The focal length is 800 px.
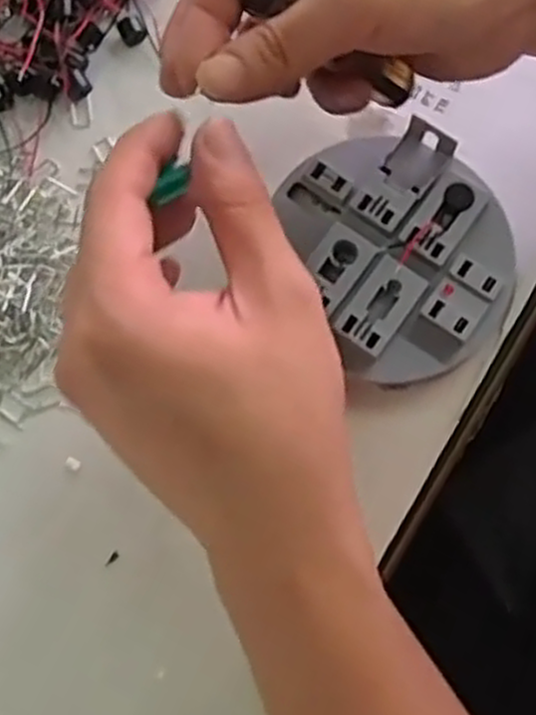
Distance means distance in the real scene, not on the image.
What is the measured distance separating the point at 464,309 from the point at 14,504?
0.194m

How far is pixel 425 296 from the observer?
317 mm

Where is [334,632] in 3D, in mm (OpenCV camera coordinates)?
(19, 75, 243)

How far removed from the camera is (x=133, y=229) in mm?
236

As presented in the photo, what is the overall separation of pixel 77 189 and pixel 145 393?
158 millimetres

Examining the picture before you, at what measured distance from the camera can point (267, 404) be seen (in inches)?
8.96

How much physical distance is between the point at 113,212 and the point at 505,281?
16.1cm

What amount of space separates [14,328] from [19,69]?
12.0 centimetres

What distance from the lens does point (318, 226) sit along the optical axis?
0.328m

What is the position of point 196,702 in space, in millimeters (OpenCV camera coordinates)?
(-26, 121, 319)

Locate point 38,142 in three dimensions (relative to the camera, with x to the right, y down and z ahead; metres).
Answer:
(-0.105, -0.099, 0.353)

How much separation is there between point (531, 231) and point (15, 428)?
230mm

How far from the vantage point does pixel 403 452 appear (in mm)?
325

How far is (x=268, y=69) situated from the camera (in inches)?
9.77

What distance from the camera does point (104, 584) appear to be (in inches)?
12.89

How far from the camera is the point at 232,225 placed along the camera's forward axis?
9.60 inches

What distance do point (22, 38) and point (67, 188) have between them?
0.076 meters

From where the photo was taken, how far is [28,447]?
1.103 feet
